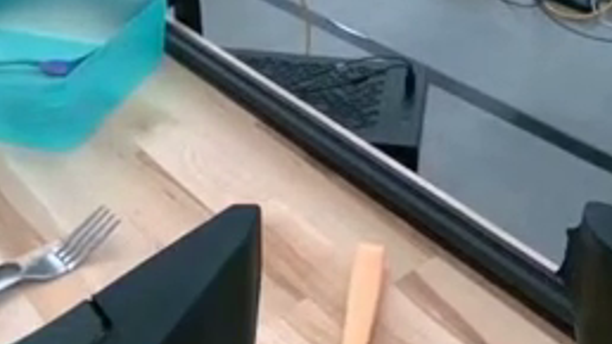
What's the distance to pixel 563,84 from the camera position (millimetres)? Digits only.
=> 2374
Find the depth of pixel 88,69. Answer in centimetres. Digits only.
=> 59.1
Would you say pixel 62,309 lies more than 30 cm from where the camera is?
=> yes
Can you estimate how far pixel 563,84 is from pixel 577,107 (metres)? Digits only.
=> 0.134
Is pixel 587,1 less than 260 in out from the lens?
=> yes
